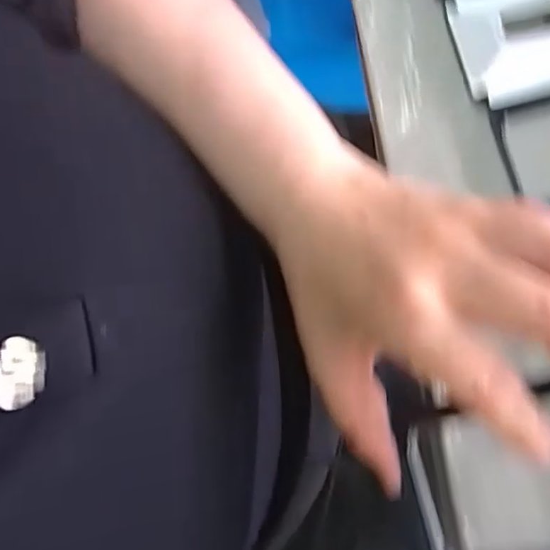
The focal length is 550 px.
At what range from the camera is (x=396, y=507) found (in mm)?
396

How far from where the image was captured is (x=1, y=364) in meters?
0.157

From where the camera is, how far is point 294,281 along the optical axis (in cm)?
22.0

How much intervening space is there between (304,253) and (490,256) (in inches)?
2.81

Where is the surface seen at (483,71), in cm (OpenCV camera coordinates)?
(11.2, -10.9, 27.0)

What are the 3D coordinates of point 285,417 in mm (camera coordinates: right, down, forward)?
(10, 89, 373)

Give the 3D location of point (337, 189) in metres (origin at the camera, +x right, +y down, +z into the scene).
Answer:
(0.025, -0.034, 0.209)

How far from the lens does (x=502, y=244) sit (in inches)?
6.79

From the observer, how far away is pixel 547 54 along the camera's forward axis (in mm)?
264

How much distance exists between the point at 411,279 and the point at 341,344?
0.147 feet

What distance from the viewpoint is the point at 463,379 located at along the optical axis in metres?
0.173

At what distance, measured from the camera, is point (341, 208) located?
0.667 ft

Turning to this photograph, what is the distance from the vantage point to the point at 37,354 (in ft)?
0.537

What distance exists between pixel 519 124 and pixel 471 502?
7.52 inches

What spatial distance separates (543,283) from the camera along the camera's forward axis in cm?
16.6

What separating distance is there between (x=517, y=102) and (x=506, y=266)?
0.480 feet
